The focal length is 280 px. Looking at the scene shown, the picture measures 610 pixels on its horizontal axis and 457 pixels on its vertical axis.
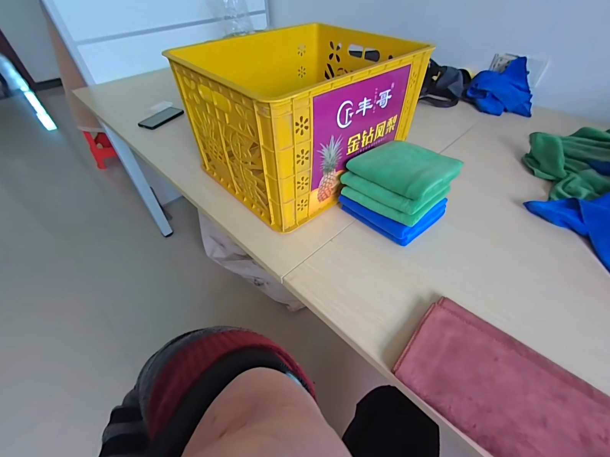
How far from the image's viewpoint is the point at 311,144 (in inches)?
19.75

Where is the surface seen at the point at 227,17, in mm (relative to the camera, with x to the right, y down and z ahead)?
(-403, -1098, 1446)

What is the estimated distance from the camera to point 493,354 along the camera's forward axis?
403 millimetres

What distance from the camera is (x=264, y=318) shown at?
1.264m

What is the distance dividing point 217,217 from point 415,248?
0.439 meters

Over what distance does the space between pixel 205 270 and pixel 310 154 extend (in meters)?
1.649

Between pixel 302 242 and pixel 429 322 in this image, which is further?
pixel 302 242

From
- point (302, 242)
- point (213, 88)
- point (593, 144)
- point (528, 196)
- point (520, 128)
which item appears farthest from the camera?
point (520, 128)

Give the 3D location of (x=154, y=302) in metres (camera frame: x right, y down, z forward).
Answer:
(-1.061, 0.525, 1.958)

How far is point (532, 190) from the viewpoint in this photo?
0.707 metres

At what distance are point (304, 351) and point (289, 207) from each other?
2.506 feet

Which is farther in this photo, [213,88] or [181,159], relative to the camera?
[181,159]

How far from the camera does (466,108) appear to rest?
114.3 cm

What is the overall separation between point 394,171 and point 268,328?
37.94 inches

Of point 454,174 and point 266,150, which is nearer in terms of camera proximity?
point 266,150

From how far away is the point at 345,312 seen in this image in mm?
474

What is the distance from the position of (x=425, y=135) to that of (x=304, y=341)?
2.967 ft

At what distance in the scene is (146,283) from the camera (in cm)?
193.0

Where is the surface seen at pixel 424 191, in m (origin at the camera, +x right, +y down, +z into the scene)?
(0.211, -0.064, 0.489)

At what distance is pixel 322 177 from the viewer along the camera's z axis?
1.906 ft

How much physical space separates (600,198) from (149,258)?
2.150 m

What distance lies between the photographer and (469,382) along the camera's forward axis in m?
0.378

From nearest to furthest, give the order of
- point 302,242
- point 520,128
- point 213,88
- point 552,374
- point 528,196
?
point 552,374
point 213,88
point 302,242
point 528,196
point 520,128
